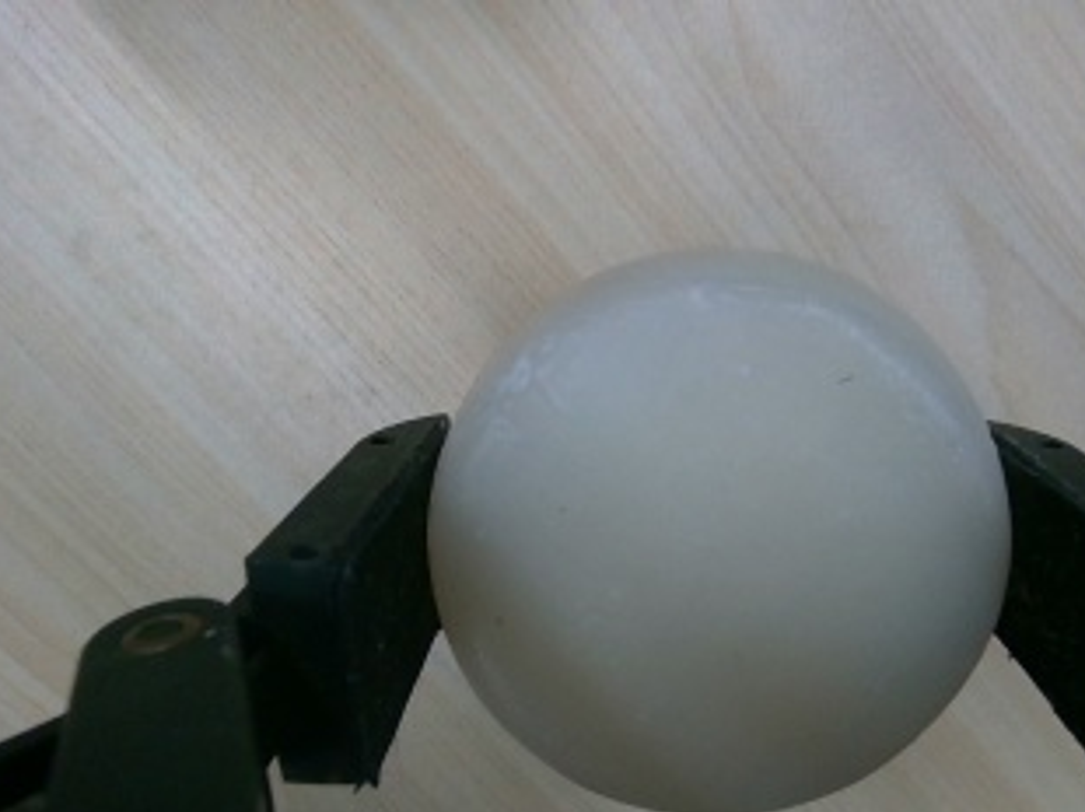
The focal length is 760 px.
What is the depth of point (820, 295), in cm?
7.6
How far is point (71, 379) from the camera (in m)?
0.152
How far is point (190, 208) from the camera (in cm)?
14.8
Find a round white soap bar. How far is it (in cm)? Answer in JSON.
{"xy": [719, 530], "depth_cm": 7.6}
